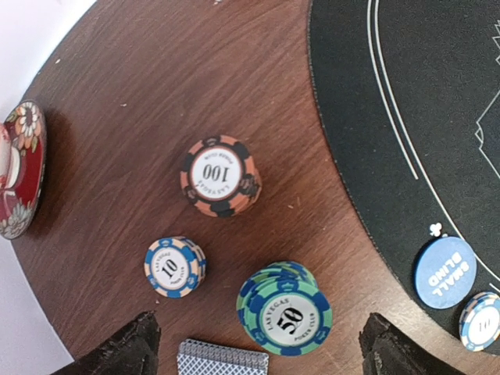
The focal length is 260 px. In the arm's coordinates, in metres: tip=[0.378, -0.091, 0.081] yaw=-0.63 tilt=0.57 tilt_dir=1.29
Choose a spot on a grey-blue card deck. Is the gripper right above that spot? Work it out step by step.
Grey-blue card deck: pixel (223, 359)
Where the gripper would land: (270, 313)
Offset right in the image ≈ -0.037 m
Offset up in the image ≈ -0.049 m
Image right, in the arm's axes = (cos(yaw), sin(yaw)) = (cos(-0.63), sin(-0.63)) = (0.808, -0.589)
Image up, in the arm's axes = (-sin(yaw), cos(yaw)) = (0.589, 0.808)
Move = offset right × image right + offset up × image up = -0.037 × (0.808, -0.589) + (-0.049) × (0.589, 0.808) = (-0.059, -0.018) m
New position = tip + move = (0.378, -0.091) + (-0.059, -0.018) = (0.319, -0.109) m
Length of the move = √((-0.059)² + (-0.018)²) = 0.062 m
Lined up (within 0.02 m)? 0.062 ≥ 0.02, so no
